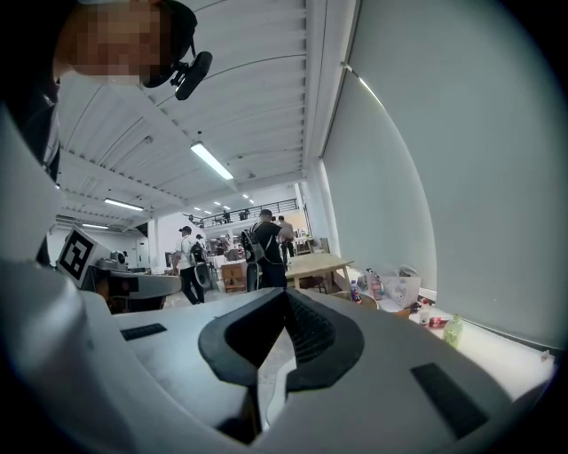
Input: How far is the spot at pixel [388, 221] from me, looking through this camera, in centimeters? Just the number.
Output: 100.8
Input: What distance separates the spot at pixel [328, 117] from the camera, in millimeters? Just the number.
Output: 1478
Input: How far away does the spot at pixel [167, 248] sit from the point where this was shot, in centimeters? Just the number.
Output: 398.6
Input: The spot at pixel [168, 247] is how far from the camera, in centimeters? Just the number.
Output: 402.6
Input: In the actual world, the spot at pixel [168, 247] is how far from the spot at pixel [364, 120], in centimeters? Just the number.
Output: 623.5
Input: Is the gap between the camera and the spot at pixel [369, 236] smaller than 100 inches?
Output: yes
